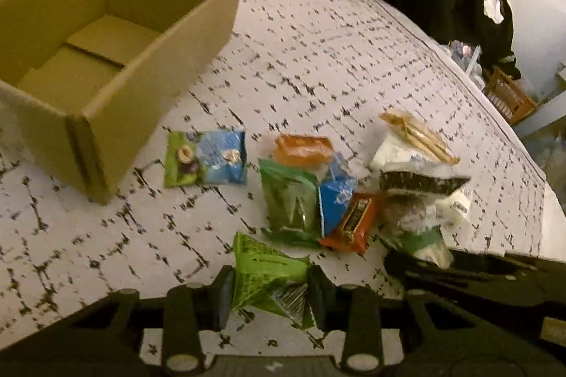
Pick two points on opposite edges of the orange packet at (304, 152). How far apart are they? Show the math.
True size ~ 4.9 cm
Opposite edges: (272, 150), (333, 154)
Apparent size = sqrt((333 - 272)**2 + (154 - 150)**2) = 61 px
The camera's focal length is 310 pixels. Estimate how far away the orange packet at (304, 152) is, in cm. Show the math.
Distance = focal length * true size / apparent size = 310 * 4.9 / 61 = 24.9 cm
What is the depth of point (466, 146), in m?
0.38
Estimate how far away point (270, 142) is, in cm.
25.7
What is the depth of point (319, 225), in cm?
20.8
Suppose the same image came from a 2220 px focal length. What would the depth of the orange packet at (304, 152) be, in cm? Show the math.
Distance = focal length * true size / apparent size = 2220 * 4.9 / 61 = 178.3 cm
